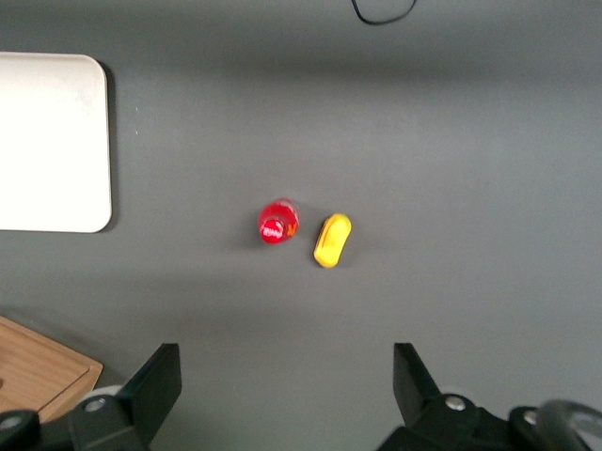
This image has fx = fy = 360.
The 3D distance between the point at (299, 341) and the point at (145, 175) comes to 36.6 centimeters.
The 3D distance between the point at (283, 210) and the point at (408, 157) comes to 23.8 centimeters.
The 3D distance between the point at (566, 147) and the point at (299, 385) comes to 57.9 centimeters.
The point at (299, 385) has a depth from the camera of 61.4 centimeters.
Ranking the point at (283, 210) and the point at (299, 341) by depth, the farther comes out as the point at (299, 341).
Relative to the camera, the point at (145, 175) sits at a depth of 56.7 centimeters.
